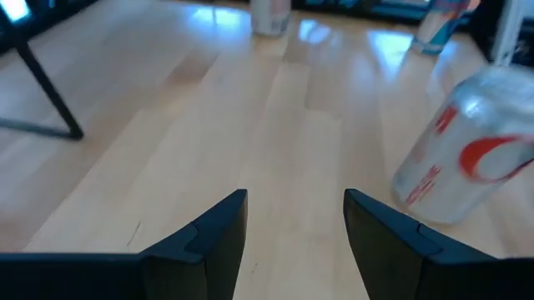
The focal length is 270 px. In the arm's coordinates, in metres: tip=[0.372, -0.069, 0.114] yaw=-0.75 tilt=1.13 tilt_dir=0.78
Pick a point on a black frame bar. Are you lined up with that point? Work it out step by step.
Black frame bar: pixel (73, 134)
Spot straight below the gripper: (271, 293)
Error right in the image ≈ -0.205 m
Error up in the image ≈ 0.145 m
Image right, in the arm's axes = (cos(yaw), sin(yaw)) = (cos(-0.75), sin(-0.75)) = (0.732, -0.682)
Image up, in the arm's axes = (-sin(yaw), cos(yaw)) = (0.682, 0.732)
Move = error right * image right + error up * image up = -0.205 * (0.732, -0.682) + 0.145 * (0.682, 0.732) = (-0.051, 0.246) m
New position = tip + move = (0.372, -0.069) + (-0.051, 0.246) = (0.321, 0.177) m
Length of the move = sqrt((-0.051)^2 + 0.246^2) = 0.251 m
Lined up (within 0.02 m)? 0.251 >= 0.02, so no
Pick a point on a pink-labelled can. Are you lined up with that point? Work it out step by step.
Pink-labelled can: pixel (471, 151)
Spot straight below the gripper: (271, 293)
Error right in the image ≈ 0.122 m
Error up in the image ≈ 0.057 m
Image right, in the arm's axes = (cos(yaw), sin(yaw)) = (cos(-0.75), sin(-0.75)) = (0.732, -0.682)
Image up, in the arm's axes = (-sin(yaw), cos(yaw)) = (0.682, 0.732)
Move = error right * image right + error up * image up = 0.122 * (0.732, -0.682) + 0.057 * (0.682, 0.732) = (0.128, -0.041) m
New position = tip + move = (0.372, -0.069) + (0.128, -0.041) = (0.500, -0.110) m
Length of the move = sqrt(0.128^2 + (-0.041)^2) = 0.134 m
Lined up (within 0.02 m)? 0.134 >= 0.02, so no
